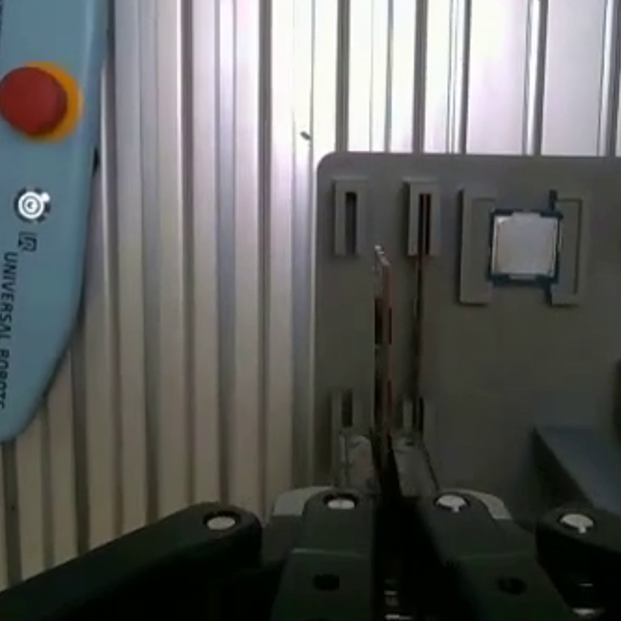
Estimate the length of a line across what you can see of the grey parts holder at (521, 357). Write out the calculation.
Real size ≈ 18.5 cm
Opposite edges: (510, 504), (518, 157)
Apparent size = √((518 − 510)² + (504 − 157)²) = 347 px
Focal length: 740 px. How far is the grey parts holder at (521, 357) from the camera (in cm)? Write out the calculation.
Distance from the camera = focal length × real size / apparent size = 740 × 18.5 / 347 = 39.5 cm
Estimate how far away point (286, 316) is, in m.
0.39
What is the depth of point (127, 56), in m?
0.38
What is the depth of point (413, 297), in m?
0.38
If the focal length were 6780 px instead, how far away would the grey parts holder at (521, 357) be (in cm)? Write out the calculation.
Distance from the camera = focal length × real size / apparent size = 6780 × 18.5 / 347 = 361.5 cm
